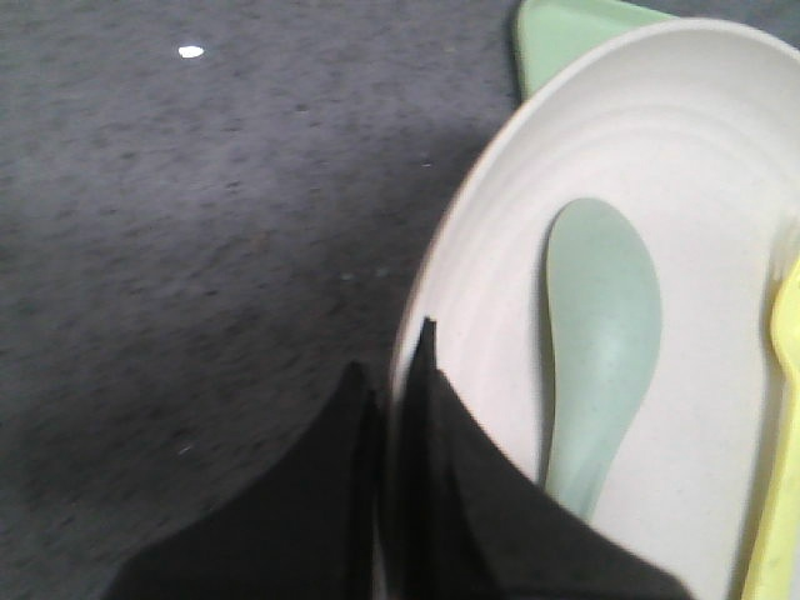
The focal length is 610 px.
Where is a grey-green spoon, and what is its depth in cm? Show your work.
Location: (604, 299)
Edges: (602, 481), (604, 203)
Size in the image = √((604 - 602)² + (481 - 203)²) = 278 px
True size ≈ 8.5 cm
Distance from the camera = focal length × true size / size in the image = 610 × 8.5 / 278 = 18.7 cm
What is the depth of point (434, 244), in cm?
12.5
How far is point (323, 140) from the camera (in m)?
0.268
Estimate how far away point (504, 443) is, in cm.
16.9
